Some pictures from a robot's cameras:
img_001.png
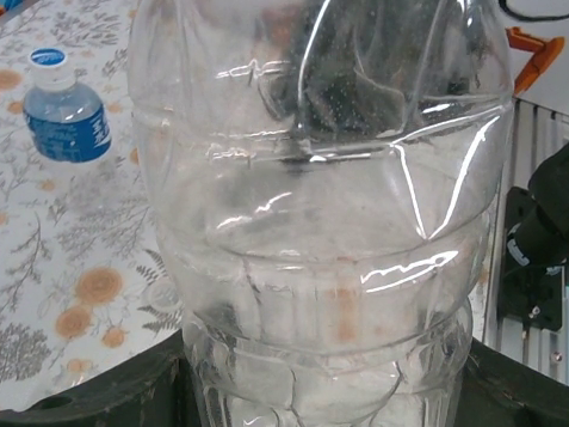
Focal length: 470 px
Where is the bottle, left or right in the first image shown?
Left.
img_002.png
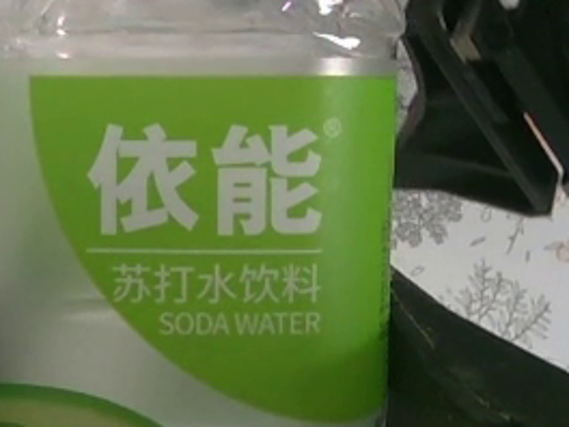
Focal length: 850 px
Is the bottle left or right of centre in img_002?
Left.
